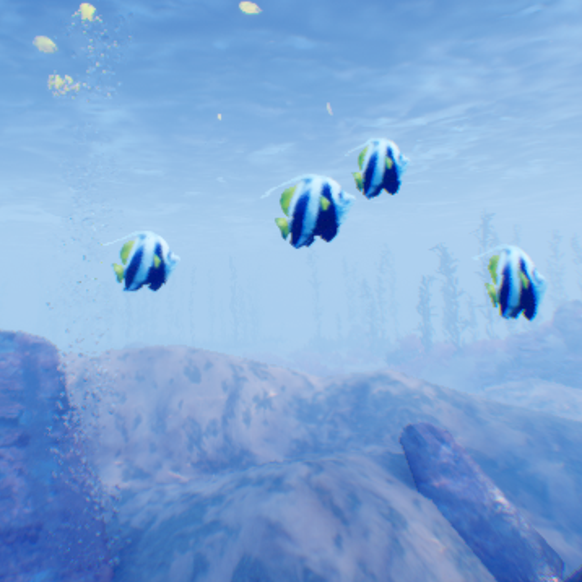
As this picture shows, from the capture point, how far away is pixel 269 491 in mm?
7159

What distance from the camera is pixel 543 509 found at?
30.3 feet

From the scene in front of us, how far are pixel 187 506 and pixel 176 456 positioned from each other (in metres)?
2.64

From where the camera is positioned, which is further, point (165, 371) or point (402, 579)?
point (165, 371)

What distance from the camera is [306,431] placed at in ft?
36.0

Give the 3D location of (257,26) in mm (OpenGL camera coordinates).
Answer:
(-1036, 8261, -15189)

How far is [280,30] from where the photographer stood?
15545mm

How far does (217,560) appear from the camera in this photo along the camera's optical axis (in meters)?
6.59

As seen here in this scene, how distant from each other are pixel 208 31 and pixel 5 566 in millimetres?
14415

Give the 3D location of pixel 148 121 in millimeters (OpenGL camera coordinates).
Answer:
(-6729, 8049, -23023)

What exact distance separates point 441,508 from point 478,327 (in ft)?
181

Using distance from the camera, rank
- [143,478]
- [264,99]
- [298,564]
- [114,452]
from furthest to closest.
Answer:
[264,99], [114,452], [143,478], [298,564]

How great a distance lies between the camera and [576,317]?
21.9 m

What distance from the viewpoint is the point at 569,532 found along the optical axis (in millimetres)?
9000

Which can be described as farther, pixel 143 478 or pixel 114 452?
pixel 114 452

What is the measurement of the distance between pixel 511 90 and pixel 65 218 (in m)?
42.6

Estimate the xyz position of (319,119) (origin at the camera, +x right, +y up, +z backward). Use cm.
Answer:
(132, 842, -2467)

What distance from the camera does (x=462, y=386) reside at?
24241 millimetres

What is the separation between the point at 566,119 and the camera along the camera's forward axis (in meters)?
27.6

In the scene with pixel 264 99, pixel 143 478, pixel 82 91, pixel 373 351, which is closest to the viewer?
pixel 143 478

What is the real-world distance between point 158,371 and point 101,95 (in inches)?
527

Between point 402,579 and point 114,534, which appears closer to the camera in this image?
point 402,579

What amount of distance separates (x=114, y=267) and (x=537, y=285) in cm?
360
